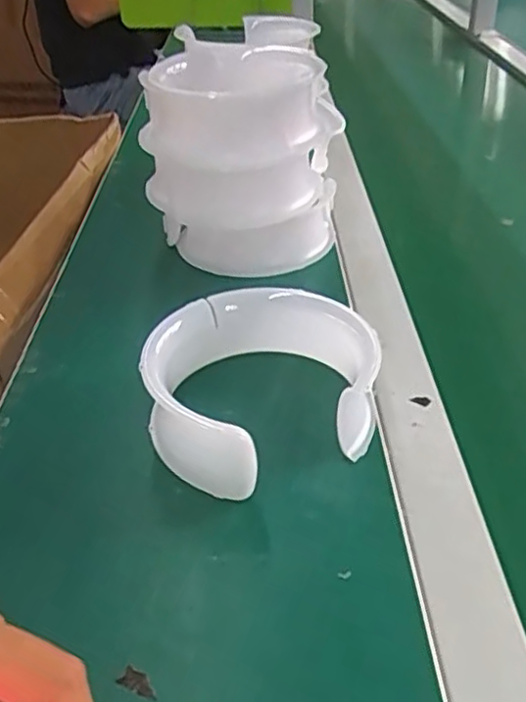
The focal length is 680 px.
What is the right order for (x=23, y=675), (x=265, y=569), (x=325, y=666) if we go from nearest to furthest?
(x=23, y=675) < (x=325, y=666) < (x=265, y=569)

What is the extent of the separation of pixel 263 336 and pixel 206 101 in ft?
0.589

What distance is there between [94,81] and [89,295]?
156.6 centimetres

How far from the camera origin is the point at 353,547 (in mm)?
350

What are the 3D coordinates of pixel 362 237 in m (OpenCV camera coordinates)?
(0.094, -0.107, 0.641)

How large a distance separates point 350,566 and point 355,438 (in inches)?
3.25

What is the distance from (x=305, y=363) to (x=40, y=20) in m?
1.953

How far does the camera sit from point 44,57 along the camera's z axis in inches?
82.25

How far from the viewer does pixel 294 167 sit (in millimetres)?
548

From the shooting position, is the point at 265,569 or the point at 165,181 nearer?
the point at 265,569

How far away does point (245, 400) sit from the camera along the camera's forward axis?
443 millimetres

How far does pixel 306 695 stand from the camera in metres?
0.289

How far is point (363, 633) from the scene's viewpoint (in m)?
0.312

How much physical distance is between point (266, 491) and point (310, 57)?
377mm

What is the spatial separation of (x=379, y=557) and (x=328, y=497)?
44 mm

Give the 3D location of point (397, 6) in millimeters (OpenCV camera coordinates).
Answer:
(476, -1224, 2399)

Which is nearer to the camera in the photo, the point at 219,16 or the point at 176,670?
the point at 176,670

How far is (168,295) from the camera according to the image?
0.611 metres

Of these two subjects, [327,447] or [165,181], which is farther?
[165,181]

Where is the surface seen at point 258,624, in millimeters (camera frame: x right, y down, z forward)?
(-2, 128, 319)

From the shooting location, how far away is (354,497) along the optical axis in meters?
0.376

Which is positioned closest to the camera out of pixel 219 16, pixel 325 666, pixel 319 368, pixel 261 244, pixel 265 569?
pixel 325 666

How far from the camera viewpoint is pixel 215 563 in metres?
0.345
